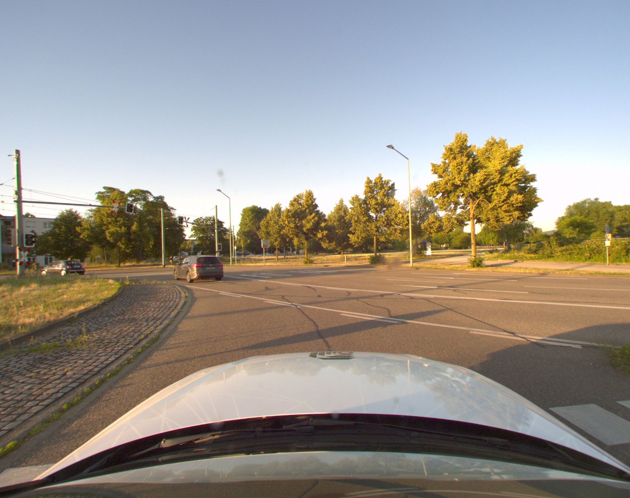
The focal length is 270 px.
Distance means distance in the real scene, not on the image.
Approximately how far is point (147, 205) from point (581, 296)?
56.0 m

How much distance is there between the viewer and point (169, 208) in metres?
61.3

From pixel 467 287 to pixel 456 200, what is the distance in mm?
14338

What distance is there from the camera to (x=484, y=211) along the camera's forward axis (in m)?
18.8

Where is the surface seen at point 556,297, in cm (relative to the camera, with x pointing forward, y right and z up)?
(784, 735, -146)

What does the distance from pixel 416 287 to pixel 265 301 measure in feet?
20.5

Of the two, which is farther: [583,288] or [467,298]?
[583,288]

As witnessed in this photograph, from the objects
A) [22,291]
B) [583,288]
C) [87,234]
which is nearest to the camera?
[583,288]

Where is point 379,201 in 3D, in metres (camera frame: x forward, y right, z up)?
(26.65, 6.50, 4.63)

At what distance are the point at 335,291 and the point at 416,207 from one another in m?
25.8

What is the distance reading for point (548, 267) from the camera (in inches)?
709

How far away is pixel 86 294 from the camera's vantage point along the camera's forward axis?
31.4 feet

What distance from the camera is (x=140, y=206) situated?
47431mm

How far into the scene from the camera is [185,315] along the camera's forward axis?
22.2 ft

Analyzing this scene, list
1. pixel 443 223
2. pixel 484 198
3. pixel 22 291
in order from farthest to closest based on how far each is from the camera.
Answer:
pixel 443 223, pixel 484 198, pixel 22 291

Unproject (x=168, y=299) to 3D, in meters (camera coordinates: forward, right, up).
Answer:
(8.86, -4.63, -1.58)

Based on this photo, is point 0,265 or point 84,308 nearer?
point 84,308

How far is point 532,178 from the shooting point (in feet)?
61.3

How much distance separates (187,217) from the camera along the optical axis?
33921 mm

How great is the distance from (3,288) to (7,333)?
11.0m

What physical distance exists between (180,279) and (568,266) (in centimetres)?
2558

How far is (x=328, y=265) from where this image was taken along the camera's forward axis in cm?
2980

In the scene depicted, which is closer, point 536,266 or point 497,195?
point 497,195
